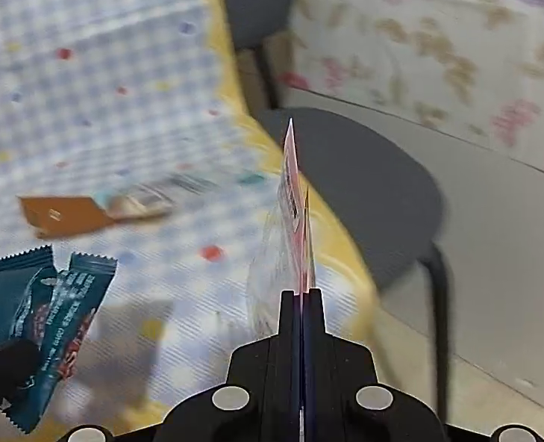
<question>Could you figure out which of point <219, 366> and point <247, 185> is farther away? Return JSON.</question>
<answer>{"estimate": "point <247, 185>"}</answer>
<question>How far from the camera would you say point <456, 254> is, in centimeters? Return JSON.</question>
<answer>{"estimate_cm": 65.9}</answer>
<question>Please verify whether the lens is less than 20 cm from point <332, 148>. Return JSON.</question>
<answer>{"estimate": false}</answer>
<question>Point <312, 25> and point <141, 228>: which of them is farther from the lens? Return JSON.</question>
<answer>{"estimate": "point <312, 25>"}</answer>
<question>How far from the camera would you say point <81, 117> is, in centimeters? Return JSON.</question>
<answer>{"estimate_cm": 56.3}</answer>
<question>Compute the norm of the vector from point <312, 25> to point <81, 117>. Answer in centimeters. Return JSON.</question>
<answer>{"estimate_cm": 38.1}</answer>
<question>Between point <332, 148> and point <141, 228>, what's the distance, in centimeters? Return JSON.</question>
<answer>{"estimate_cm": 20.0}</answer>
